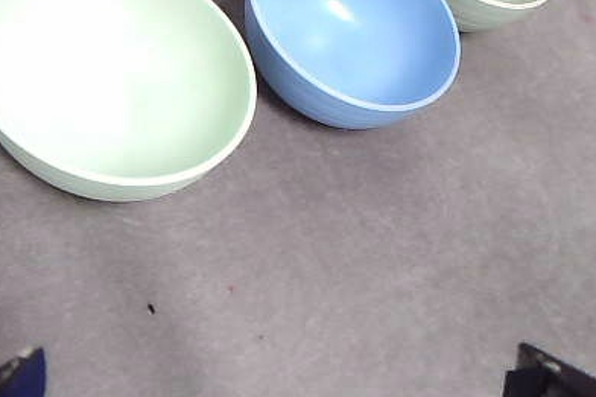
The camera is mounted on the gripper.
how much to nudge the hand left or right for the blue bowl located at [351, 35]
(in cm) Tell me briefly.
4.7 centimetres to the right or so.
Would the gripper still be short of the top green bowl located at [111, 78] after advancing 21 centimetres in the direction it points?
Yes
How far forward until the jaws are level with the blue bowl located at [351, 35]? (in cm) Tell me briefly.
Still 36.0 centimetres.
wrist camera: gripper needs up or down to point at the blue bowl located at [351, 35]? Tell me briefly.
Should be up.
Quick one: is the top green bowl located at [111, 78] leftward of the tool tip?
Yes
